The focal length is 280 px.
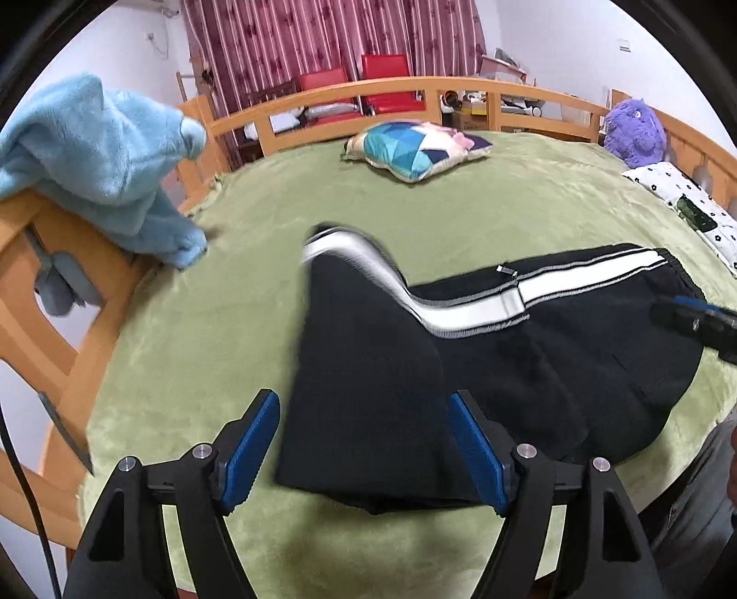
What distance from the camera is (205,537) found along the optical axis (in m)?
0.042

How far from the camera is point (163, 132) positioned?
0.326m

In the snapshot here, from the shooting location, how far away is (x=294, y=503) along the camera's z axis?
0.202 m

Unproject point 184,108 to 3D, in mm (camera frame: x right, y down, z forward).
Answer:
(-630, -744, 626)

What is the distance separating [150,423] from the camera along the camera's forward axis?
0.265 meters

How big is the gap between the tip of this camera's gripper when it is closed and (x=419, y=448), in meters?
0.094

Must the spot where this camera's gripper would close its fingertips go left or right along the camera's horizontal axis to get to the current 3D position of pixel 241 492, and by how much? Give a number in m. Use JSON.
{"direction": "left", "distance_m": 0.036}

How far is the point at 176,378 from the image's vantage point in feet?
1.030

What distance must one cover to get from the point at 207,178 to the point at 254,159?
90.7cm

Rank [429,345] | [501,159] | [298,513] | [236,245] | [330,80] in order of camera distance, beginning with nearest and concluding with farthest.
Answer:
[298,513], [429,345], [236,245], [501,159], [330,80]

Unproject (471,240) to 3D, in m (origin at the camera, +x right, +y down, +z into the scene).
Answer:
(0.172, -0.129, 0.419)

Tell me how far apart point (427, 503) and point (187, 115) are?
1.195m

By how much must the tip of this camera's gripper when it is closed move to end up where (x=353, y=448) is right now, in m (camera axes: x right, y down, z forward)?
(-0.007, 0.060, 0.068)

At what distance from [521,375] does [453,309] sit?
9.9 centimetres

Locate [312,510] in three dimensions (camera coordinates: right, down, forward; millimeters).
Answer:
(-44, 159, 197)

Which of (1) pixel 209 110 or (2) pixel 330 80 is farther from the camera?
(2) pixel 330 80

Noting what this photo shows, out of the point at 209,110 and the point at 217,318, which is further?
the point at 209,110

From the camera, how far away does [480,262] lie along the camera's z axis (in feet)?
1.247

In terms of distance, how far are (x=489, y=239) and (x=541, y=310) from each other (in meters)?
0.174

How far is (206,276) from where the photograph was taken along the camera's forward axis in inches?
18.60

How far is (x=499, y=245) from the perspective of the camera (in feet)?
1.317

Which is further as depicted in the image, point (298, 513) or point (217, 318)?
point (217, 318)

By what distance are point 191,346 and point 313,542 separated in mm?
306

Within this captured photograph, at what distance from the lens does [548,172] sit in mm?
619

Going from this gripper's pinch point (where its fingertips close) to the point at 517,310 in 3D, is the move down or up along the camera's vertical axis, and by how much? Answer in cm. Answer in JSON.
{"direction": "up", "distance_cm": 4.6}

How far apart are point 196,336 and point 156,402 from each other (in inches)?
4.64

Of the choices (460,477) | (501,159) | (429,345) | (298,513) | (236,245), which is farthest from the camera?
(501,159)
